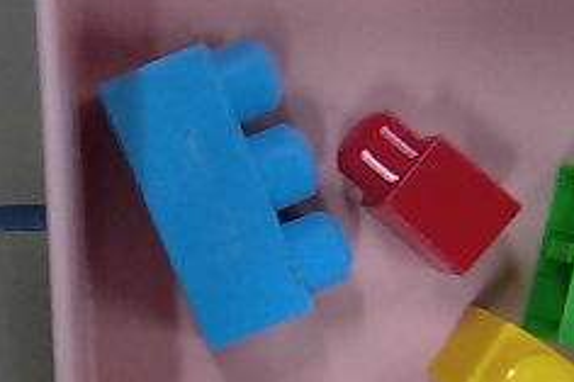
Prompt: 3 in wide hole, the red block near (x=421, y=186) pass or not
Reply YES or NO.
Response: YES

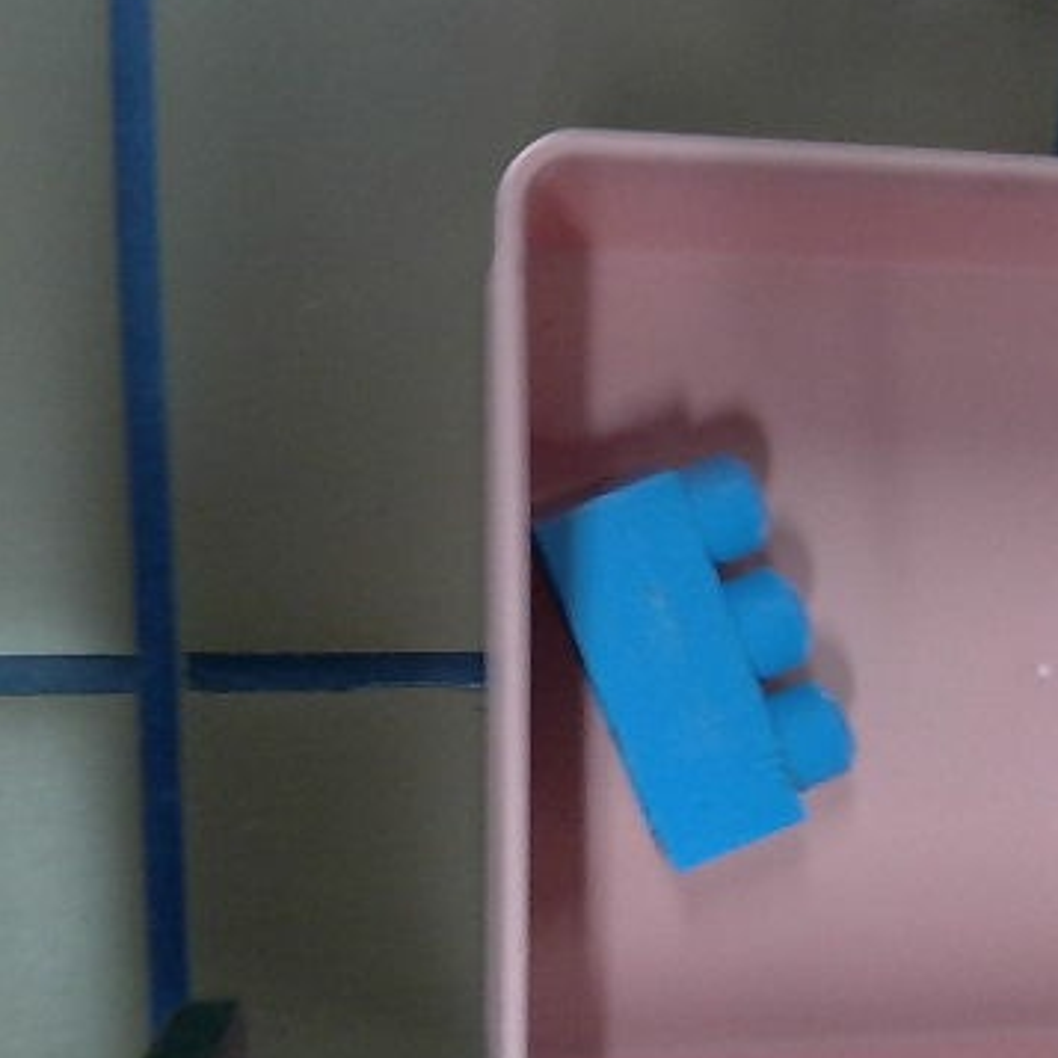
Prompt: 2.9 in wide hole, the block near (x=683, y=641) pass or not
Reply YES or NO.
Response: YES

